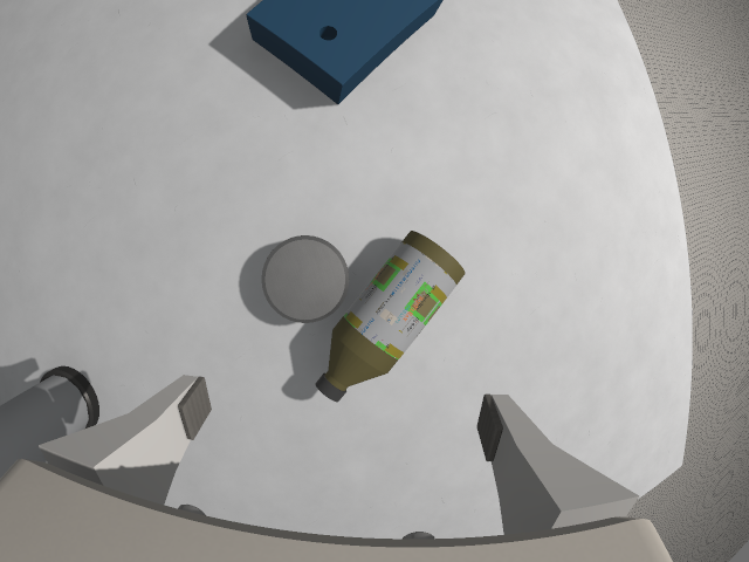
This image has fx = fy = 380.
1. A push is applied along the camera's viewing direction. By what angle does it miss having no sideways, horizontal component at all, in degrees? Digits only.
11
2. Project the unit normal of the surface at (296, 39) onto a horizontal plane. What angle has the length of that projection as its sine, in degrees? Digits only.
1
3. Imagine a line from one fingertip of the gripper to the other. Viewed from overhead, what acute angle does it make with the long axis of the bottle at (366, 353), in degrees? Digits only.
54
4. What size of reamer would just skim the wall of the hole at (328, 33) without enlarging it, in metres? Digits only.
0.018
